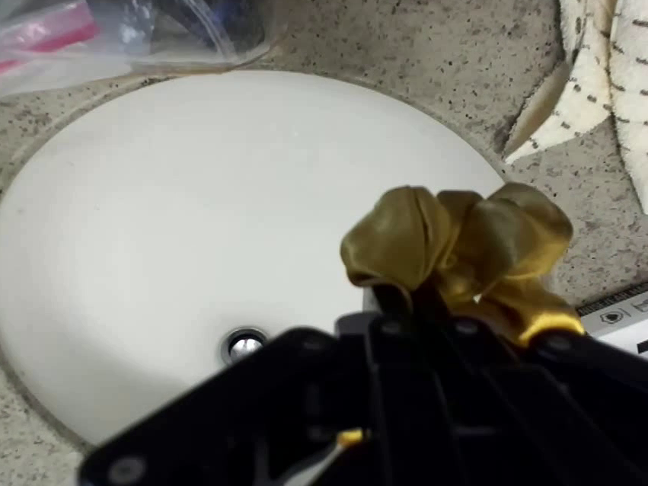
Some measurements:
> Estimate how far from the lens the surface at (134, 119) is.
35.3 centimetres
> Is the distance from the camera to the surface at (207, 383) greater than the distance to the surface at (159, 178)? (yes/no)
no
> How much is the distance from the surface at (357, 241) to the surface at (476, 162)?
26.1 centimetres
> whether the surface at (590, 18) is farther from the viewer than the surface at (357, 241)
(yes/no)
yes
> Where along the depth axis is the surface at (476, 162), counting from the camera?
40.1 centimetres
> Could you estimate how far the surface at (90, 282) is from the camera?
40.9 centimetres
